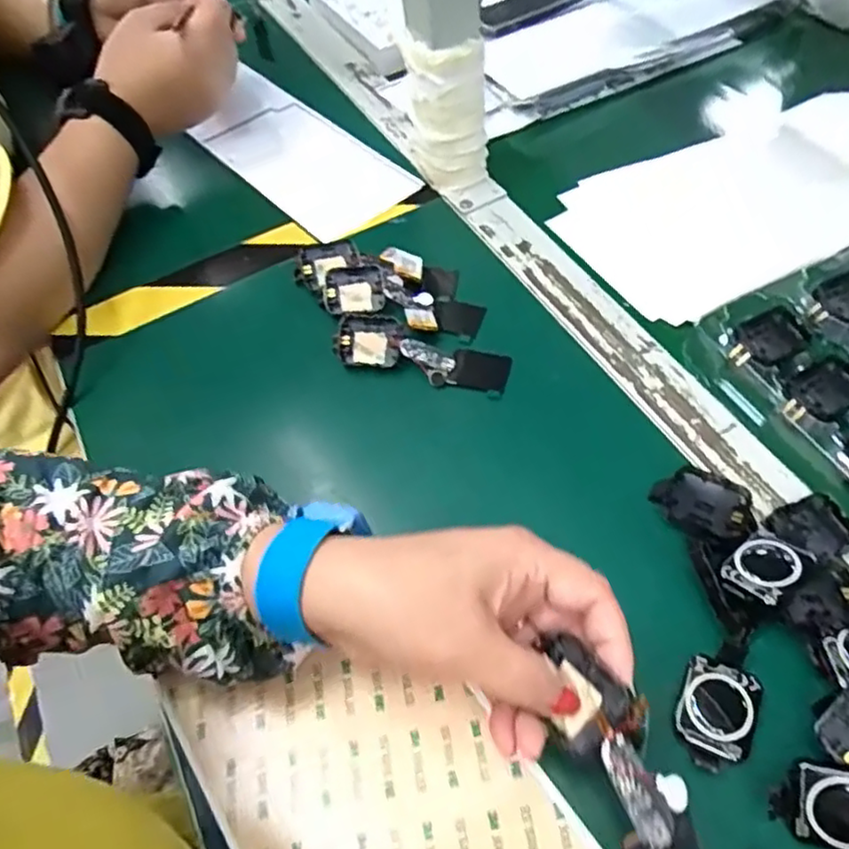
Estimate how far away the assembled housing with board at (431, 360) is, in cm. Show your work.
Endpoints: (334, 338), (509, 375)
True size ≈ 11.4 cm
Size in pixels = √((509 - 334)² + (375 - 338)²) = 179 px
Focal length ≈ 650 px
Distance = focal length × true size / size in pixels = 650 × 11.4 / 179 = 41.4 cm
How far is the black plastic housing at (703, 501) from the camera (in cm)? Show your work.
Endpoints: (651, 488), (757, 526)
True size ≈ 6.0 cm
Size in pixels = √((757 - 651)² + (526 - 488)²) = 113 px
Distance = focal length × true size / size in pixels = 650 × 6.0 / 113 = 34.5 cm
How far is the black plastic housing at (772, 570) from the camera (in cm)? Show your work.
Endpoints: (785, 541), (737, 595)
True size ≈ 3.5 cm
Size in pixels = √((785 - 737)² + (595 - 541)²) = 72 px
Distance = focal length × true size / size in pixels = 650 × 3.5 / 72 = 31.6 cm
